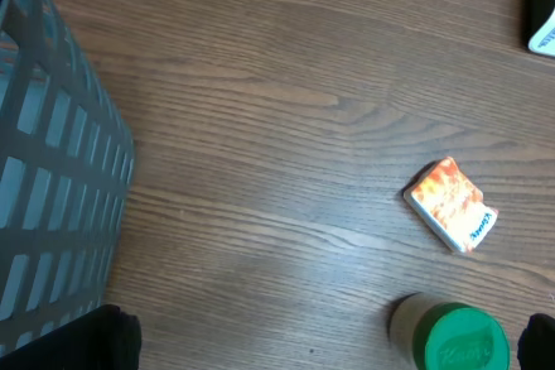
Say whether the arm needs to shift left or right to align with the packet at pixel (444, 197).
I'm going with right.
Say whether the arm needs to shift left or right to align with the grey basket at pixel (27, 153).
I'm going with left.
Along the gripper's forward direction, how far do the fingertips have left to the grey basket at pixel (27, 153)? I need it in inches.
Still 3.0 in.
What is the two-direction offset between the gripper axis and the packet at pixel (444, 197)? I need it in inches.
It's 4.2 in to the right and 3.8 in down in the gripper's frame.
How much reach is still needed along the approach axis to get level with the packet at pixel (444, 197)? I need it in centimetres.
About 25.2 cm, forward only.
